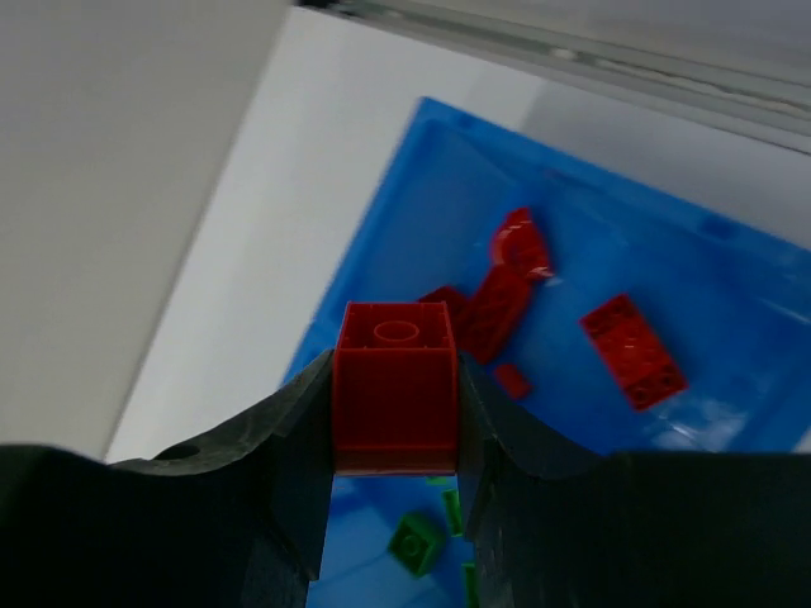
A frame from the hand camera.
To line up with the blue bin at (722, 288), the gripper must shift right.
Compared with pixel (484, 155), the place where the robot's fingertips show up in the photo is lower.
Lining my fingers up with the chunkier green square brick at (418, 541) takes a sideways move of 0.7 cm to the right.
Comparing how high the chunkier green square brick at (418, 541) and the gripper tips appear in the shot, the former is lower.
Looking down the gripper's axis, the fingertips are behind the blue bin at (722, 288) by 10.4 cm.
